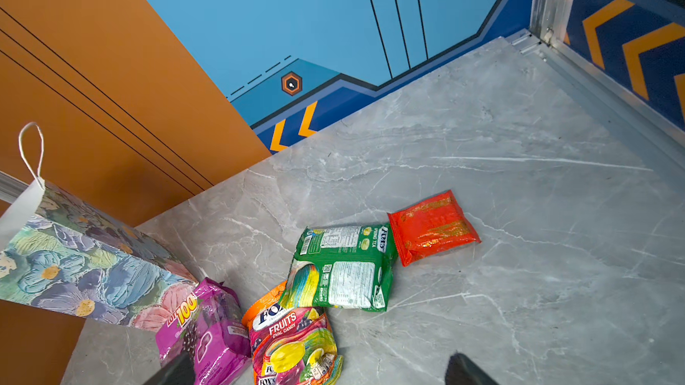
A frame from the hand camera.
If the image were rotated 90 degrees counterclockwise, would the large green chips packet at (344, 260) be below or above the purple packet at (203, 329)?
Answer:
above
Turning the camera which way, right or left, would succeed in moving the purple packet at (203, 329) toward the centre of the frame?
Answer:
left
